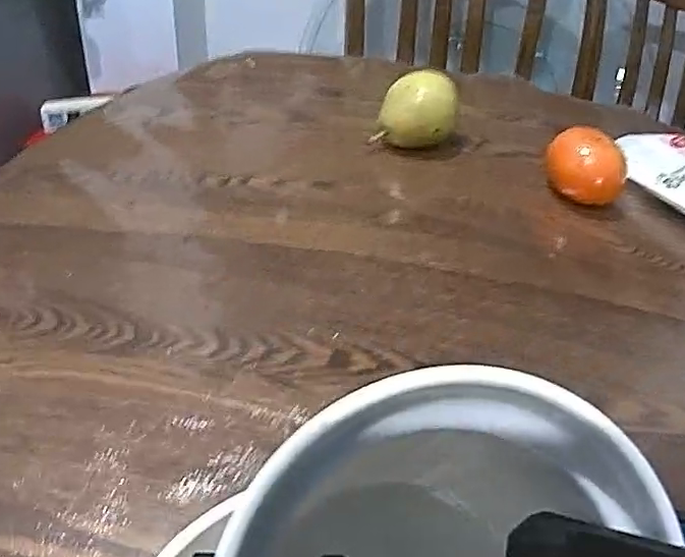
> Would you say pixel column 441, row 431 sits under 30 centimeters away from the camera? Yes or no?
yes
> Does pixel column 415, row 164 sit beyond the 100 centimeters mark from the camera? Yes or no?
no
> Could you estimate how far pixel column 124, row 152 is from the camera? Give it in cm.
45.3 centimeters
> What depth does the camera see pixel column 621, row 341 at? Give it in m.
0.335 meters
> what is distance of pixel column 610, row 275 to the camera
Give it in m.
0.380 meters
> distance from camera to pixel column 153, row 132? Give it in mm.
479 millimeters
